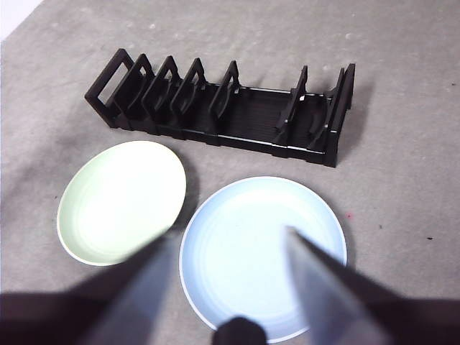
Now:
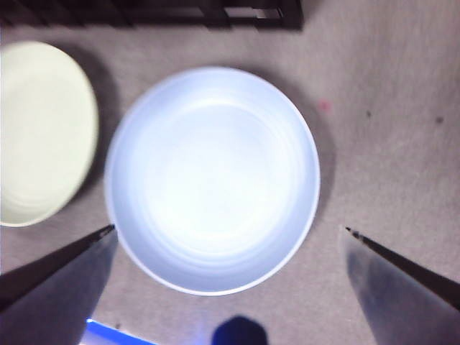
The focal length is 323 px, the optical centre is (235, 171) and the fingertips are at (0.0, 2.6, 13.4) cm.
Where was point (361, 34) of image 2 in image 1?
[375, 176]
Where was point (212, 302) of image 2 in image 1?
out of view
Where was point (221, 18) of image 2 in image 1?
[283, 149]
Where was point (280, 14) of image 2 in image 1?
[323, 152]
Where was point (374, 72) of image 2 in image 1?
[384, 200]
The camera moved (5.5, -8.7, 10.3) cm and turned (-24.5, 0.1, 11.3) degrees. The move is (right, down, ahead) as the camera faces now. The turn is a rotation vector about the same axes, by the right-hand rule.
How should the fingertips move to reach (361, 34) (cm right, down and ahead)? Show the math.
In image 1: (375, 176)
Lens distortion: small
With the camera's turn undone = (375, 176) rotated by (24.5, -0.1, -11.3) degrees = (373, -2)
Parallax in y = -2 - 34 = -36 px
Pixels from centre = -2 - 171 = -173 px
Depth = (focal length * move down - pixels from centre * move ahead) / parallax = (323 * (-8.7) - (-173) * 10.3) / (-36) = (-2810.1 - (-1781.9)) / (-36) = -1028.2 / (-36) = 28.6 cm
Right of the camera = (x - centre x) * depth / focal length = (361 - 235) * 28.6 / 323 = 11.2 cm
Down from the camera = (y - centre y) * depth / focal length = (34 - 171) * 28.6 / 323 = -12.1 cm
From the fingertips = (right, down, depth) - fingertips = (11.2, -12.1, 28.6) - (0.0, 2.6, 13.4) = (11.2, -14.7, 15.2) cm
Between the fingers? no
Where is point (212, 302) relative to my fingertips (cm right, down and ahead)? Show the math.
In image 1: out of view, so can't triangulate
Estimated depth ≈ 30.3 cm
Right of the camera = (x - centre x) * depth / focal length = (212 - 235) * 30.3 / 323 = -2.2 cm
Down from the camera = (y - centre y) * depth / focal length = (302 - 171) * 30.3 / 323 = 12.3 cm
From the fingertips = (right, down, depth) - fingertips = (-2.2, 12.3, 30.3) - (0.0, 2.6, 13.4) = (-2.2, 9.7, 16.9) cm
Between the fingers? no
